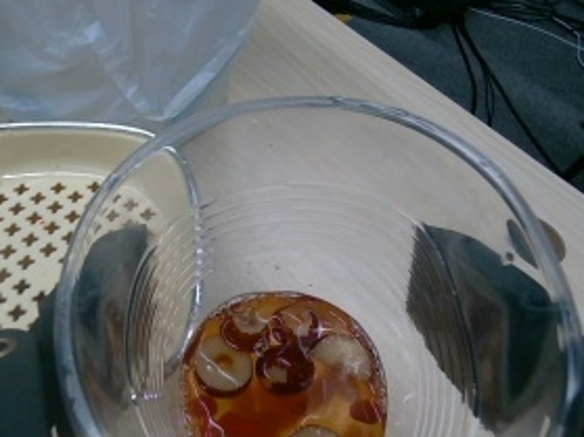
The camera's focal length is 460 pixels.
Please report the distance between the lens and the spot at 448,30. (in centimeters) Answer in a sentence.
I'd estimate 176.1 centimetres.

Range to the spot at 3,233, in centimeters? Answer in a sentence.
The spot at 3,233 sits about 20.4 centimetres away.

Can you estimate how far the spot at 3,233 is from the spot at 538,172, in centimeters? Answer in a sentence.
I'd say 44.5 centimetres.

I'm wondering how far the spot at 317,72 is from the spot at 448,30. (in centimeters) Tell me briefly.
Looks like 149.1 centimetres.

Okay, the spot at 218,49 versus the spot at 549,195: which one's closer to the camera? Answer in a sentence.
The spot at 218,49 is closer to the camera.

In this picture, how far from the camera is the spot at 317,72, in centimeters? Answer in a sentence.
It's about 48.5 centimetres away.

